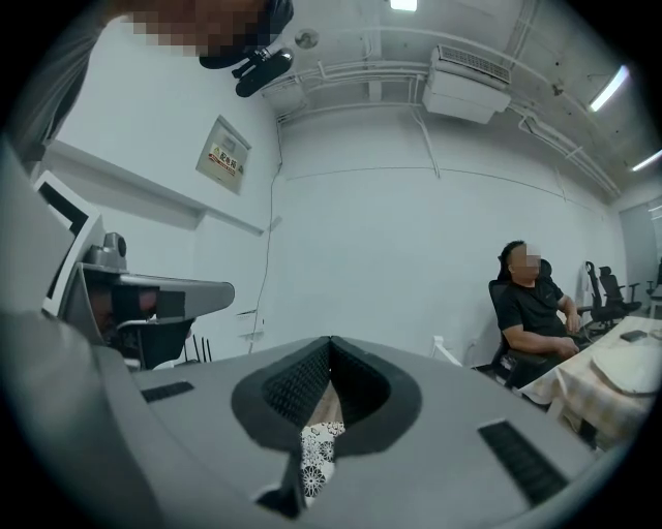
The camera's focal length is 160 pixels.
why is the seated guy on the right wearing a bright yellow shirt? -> His shirt isn't yellow, it's black.
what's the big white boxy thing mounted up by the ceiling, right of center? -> an air conditioning unit
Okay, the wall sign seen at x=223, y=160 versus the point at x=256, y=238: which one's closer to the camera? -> wall sign seen at x=223, y=160
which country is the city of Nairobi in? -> Nairobi is in Kenya.
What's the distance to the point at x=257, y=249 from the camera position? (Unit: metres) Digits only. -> 1.38
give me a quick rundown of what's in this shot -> A fisheye view over a grey gripper with dark textured jaws holding or framing a patterned patch, in a white-walled room with a man sitting in an office chair by a table with a checkered cloth on the right.
